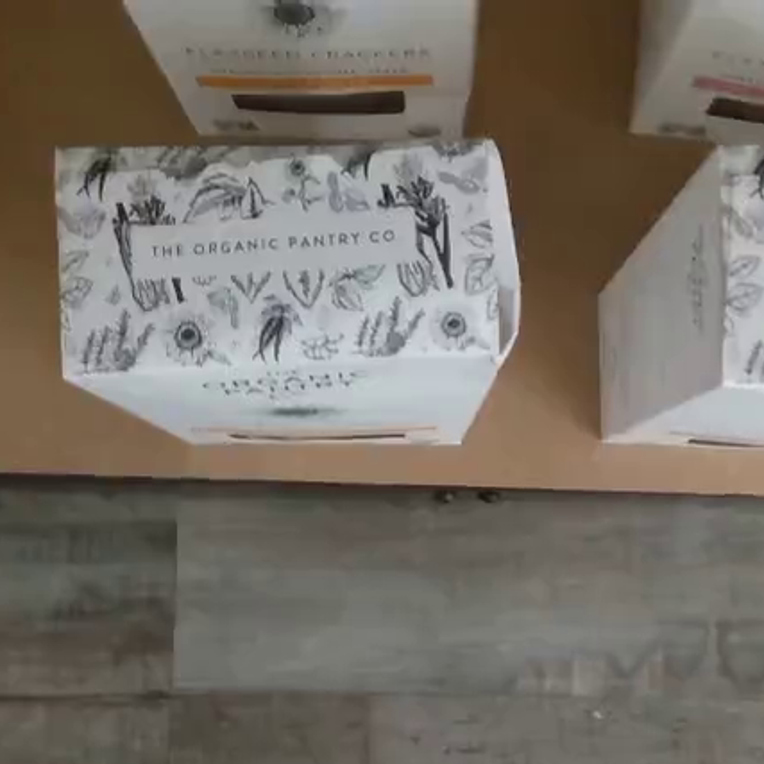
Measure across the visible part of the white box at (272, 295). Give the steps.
Physical size ≈ 12.3 cm
Endpoints: (61, 299), (517, 291)
Size in the image = √((517 - 61)² + (299 - 291)²) = 456 px
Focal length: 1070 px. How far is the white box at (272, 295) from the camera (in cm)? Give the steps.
Distance = focal length · physical size / size in the image = 1070 · 12.3 / 456 = 28.9 cm
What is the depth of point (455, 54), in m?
0.396
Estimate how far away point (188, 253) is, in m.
0.288
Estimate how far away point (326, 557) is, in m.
0.534
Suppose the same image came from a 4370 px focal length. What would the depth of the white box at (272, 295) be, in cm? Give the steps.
Distance = focal length · physical size / size in the image = 4370 · 12.3 / 456 = 117.9 cm
